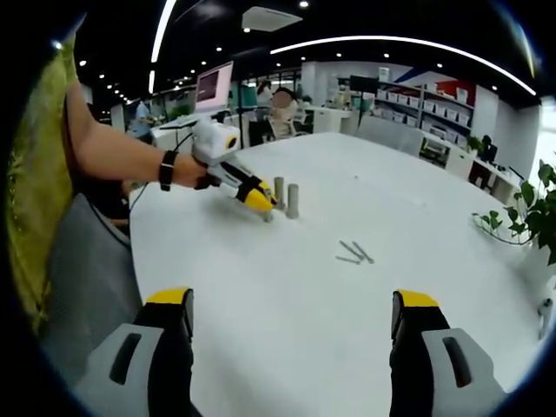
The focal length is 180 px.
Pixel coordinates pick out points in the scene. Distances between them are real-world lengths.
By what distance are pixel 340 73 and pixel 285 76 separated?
5.861 feet

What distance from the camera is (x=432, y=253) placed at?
26.2cm

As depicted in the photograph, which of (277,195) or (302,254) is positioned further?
(277,195)

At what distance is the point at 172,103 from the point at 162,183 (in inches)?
241.94

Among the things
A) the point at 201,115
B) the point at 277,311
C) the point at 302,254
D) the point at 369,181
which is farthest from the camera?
the point at 201,115

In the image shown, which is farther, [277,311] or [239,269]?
[239,269]

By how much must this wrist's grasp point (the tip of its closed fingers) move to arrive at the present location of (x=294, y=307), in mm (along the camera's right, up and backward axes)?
(5, -55, -79)

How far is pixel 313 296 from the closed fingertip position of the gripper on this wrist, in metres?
0.11

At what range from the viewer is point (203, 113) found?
0.73 meters

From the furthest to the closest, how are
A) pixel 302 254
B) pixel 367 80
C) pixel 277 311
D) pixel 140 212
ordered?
pixel 367 80 > pixel 140 212 > pixel 302 254 > pixel 277 311

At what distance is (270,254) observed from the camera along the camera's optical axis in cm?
27.8

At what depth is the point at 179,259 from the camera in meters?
0.26

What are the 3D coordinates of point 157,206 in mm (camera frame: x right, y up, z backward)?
(-330, 14, -387)

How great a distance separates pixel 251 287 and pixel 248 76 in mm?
2170

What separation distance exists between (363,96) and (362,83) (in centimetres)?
37.4

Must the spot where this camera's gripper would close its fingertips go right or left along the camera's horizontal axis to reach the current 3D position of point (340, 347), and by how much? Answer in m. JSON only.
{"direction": "right", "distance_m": 0.056}

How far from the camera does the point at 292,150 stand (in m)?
0.72

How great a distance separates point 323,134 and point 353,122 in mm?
3313

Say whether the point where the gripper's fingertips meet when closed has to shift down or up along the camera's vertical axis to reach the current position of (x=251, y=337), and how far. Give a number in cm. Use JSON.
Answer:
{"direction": "down", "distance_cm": 8.0}

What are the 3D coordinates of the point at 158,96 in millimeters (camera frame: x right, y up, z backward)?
(-3864, 3463, -3713)

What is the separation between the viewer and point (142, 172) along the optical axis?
0.26m

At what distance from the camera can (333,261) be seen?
0.27m

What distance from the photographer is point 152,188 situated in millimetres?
472

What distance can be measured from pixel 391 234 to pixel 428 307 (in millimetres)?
293

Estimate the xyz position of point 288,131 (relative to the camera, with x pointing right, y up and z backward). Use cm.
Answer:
(2.7, 107.9, -232.1)

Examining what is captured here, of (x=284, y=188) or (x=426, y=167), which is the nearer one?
(x=284, y=188)

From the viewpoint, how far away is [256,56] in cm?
144.9
